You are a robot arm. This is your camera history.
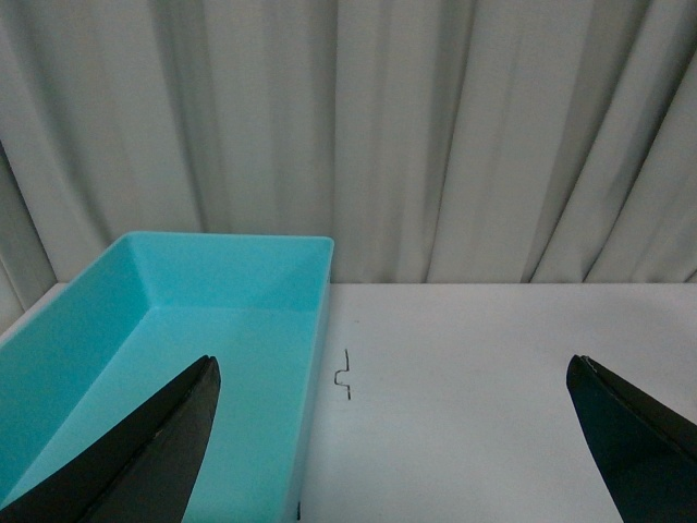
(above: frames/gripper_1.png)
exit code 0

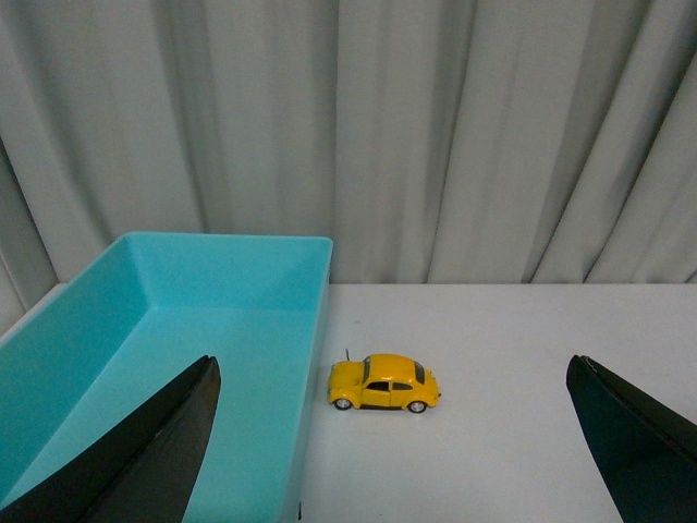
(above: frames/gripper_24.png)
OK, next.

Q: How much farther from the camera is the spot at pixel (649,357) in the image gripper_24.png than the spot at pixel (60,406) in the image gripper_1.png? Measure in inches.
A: 3.7 inches
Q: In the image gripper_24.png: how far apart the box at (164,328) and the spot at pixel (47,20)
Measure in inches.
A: ~13.1 inches
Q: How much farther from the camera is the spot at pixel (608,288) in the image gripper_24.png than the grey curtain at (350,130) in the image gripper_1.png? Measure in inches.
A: 4.9 inches
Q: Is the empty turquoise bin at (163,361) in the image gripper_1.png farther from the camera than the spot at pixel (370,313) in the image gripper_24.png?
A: no
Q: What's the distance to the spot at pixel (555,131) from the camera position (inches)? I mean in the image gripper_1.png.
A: ~18.3 inches
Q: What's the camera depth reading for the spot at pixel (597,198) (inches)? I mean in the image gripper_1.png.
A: ~20.5 inches
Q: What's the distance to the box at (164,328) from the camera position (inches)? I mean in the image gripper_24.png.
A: ~19.9 inches
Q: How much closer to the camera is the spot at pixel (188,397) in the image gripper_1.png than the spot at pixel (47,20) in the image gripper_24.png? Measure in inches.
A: 13.3 inches
